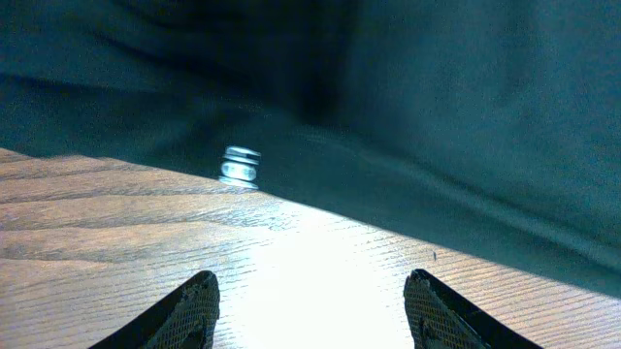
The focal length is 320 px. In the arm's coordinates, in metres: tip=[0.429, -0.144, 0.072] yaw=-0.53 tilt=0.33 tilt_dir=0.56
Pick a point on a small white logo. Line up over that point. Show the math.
Small white logo: at (238, 169)
Where the gripper would land: (288, 214)
Gap right in the picture ≈ -0.026 m
Gap up in the picture ≈ 0.025 m
Picture right, in the arm's axes = (cos(yaw), sin(yaw)) = (cos(-0.53), sin(-0.53)) = (0.863, -0.506)
Picture up, in the arm's axes = (-sin(yaw), cos(yaw)) = (0.506, 0.863)
Move = gap right × picture right + gap up × picture up = -0.026 × (0.863, -0.506) + 0.025 × (0.506, 0.863) = (-0.010, 0.035) m
New position = tip + move = (0.429, -0.144) + (-0.010, 0.035) = (0.419, -0.109) m
Length of the move = √((-0.010)² + 0.035²) = 0.036 m
Lined up to begin with (within 0.02 m)? 0.036 ≥ 0.02, so no
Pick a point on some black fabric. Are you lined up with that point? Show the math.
Black fabric: at (423, 111)
Where the gripper would land: (288, 214)
Gap right in the picture ≈ 0.073 m
Gap up in the picture ≈ 0.057 m
Picture right, in the arm's axes = (cos(yaw), sin(yaw)) = (cos(-0.53), sin(-0.53)) = (0.863, -0.506)
Picture up, in the arm's axes = (-sin(yaw), cos(yaw)) = (0.506, 0.863)
Move = gap right × picture right + gap up × picture up = 0.073 × (0.863, -0.506) + 0.057 × (0.506, 0.863) = (0.092, 0.012) m
New position = tip + move = (0.429, -0.144) + (0.092, 0.012) = (0.521, -0.132) m
Length of the move = √(0.092² + 0.012²) = 0.093 m
Lined up (within 0.02 m)? 0.093 ≥ 0.02, so no
